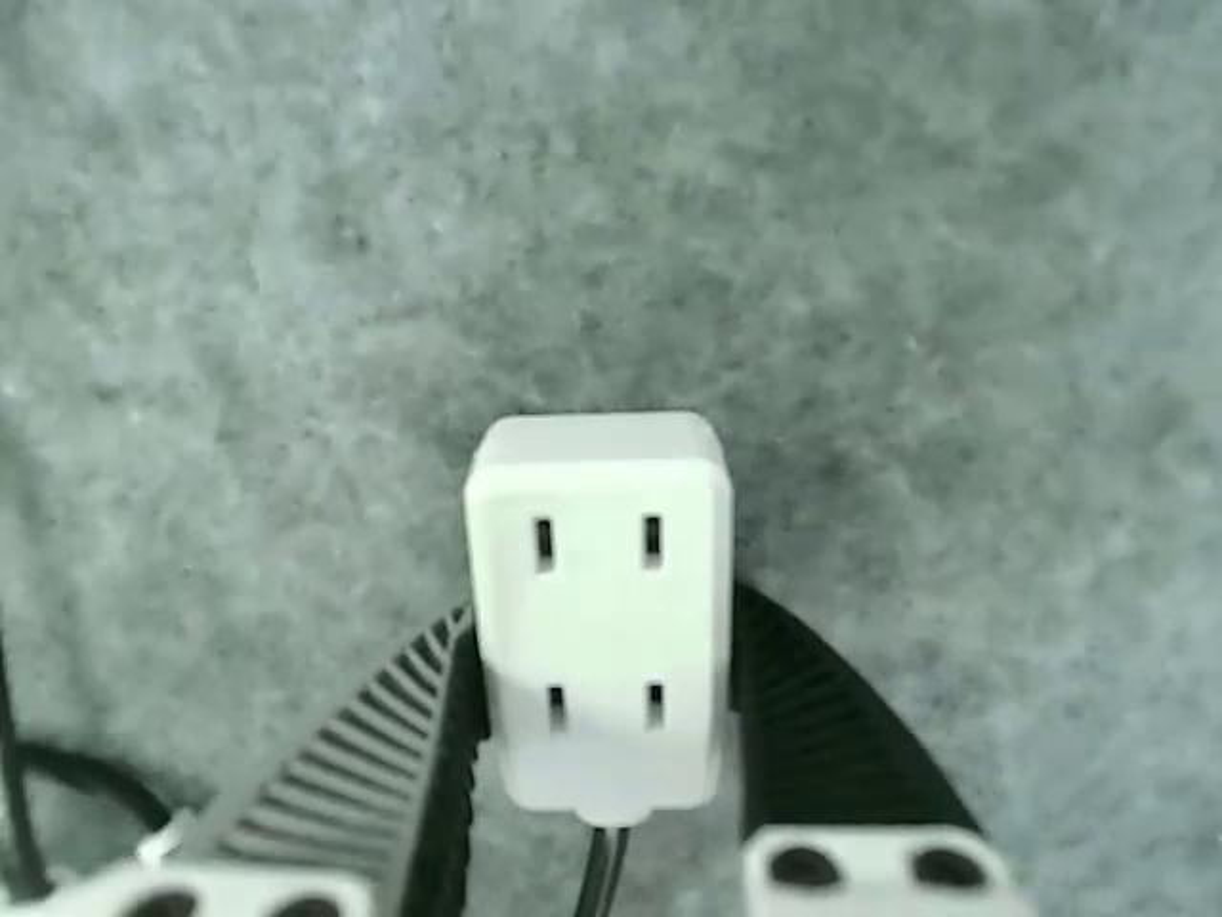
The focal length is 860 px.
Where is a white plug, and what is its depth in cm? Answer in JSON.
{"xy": [600, 514], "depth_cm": 8.6}
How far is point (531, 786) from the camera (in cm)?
10.0
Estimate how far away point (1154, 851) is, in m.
0.129
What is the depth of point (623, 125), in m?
0.093
